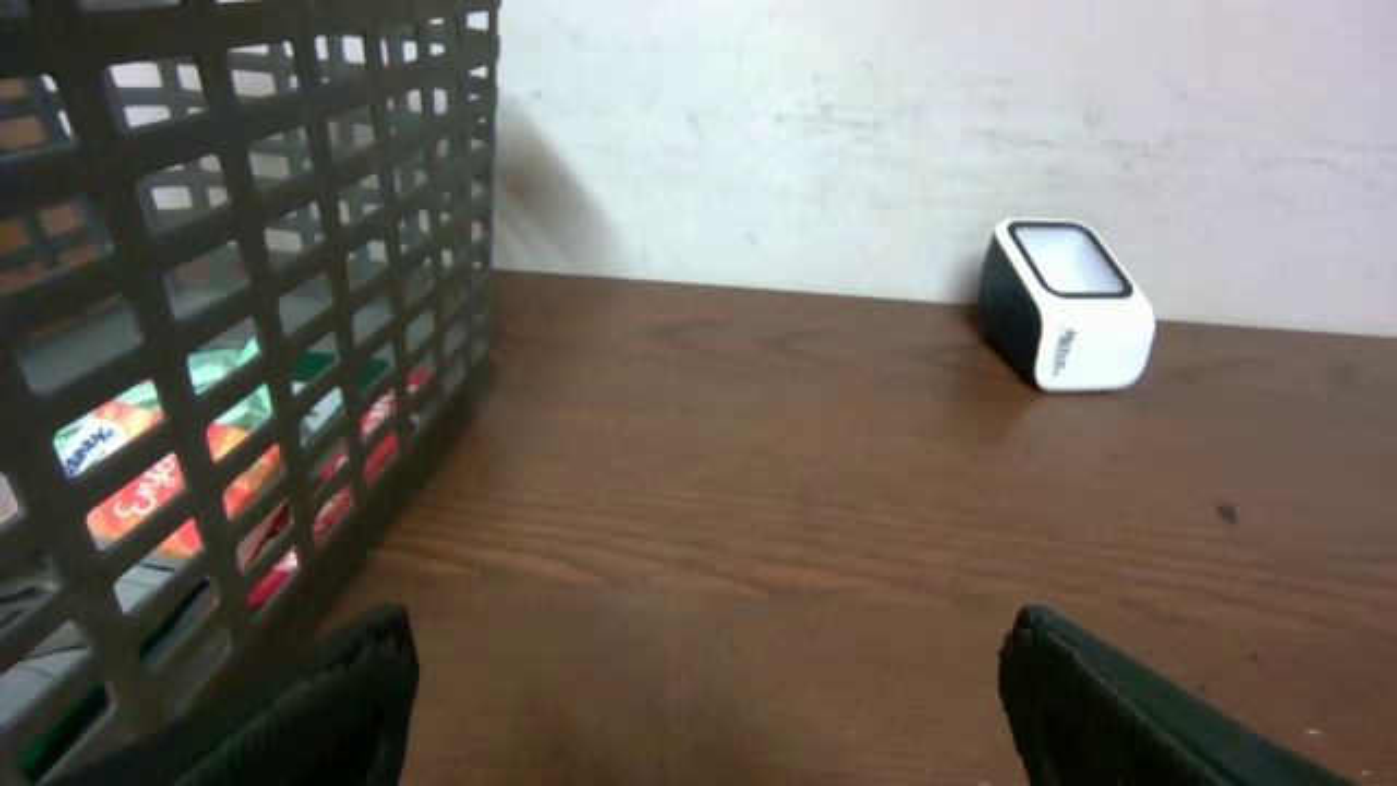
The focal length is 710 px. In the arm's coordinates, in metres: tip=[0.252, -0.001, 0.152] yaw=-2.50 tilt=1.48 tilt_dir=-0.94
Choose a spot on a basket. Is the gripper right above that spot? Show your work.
Basket: pixel (249, 140)
Where the gripper would land: below the image
Error right in the image ≈ -0.129 m
Error up in the image ≈ 0.139 m
Image right, in the arm's axes = (cos(yaw), sin(yaw)) = (cos(-2.50), sin(-2.50)) = (-0.801, -0.598)
Image up, in the arm's axes = (-sin(yaw), cos(yaw)) = (0.598, -0.801)
Move = error right × image right + error up × image up = -0.129 × (-0.801, -0.598) + 0.139 × (0.598, -0.801) = (0.186, -0.034) m
Target = tip + move = (0.252, -0.001) + (0.186, -0.034) = (0.438, -0.035) m
Length of the move = √(0.186² + (-0.034)²) = 0.189 m
Lined up (within 0.02 m)? 0.189 ≥ 0.02, so no
